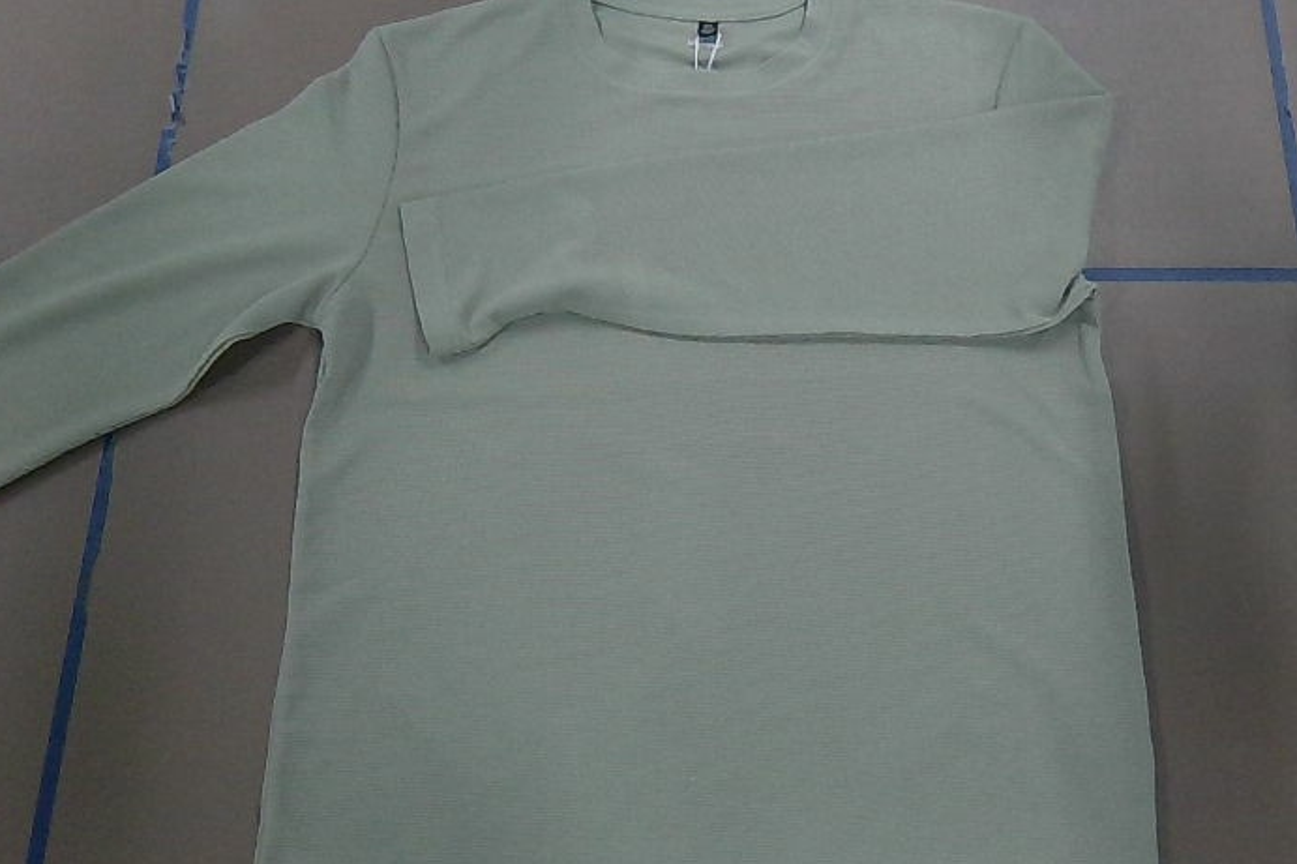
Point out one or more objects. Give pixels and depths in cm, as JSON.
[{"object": "green long-sleeve shirt", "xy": [696, 510], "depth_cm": 83.5}]
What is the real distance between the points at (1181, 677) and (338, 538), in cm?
53.1
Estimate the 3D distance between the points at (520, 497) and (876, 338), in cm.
25.8
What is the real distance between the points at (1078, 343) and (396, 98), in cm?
50.9
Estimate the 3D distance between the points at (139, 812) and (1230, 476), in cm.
70.1
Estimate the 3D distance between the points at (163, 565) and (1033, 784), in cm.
55.4
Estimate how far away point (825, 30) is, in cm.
96.9
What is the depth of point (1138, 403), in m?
0.86
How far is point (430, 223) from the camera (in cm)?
90.1
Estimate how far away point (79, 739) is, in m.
0.79
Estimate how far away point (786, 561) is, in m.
0.82
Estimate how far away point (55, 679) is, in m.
0.80
